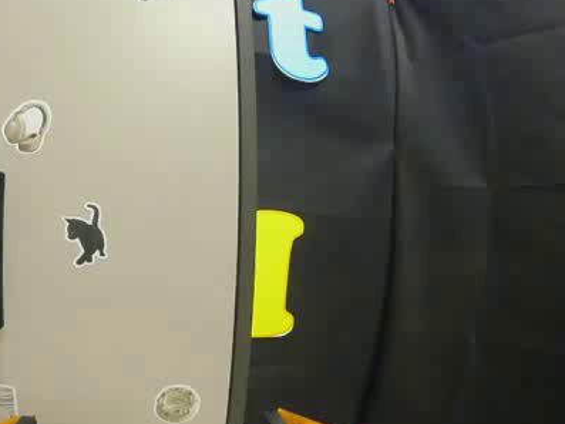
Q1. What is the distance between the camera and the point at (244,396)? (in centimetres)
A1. 40.7 cm.

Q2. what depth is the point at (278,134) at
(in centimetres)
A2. 109.3 cm.

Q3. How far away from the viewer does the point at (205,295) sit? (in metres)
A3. 0.394 m.

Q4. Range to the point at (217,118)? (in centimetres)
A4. 40.3 cm.

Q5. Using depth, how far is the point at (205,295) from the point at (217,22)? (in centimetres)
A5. 29.5 cm.

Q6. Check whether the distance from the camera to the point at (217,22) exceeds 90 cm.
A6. Nope.

